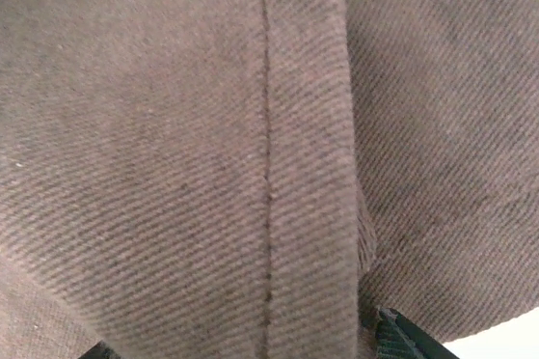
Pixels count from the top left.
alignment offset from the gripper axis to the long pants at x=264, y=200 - Left: 1 mm, up: 42 mm.
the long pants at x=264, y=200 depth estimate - 68 mm.
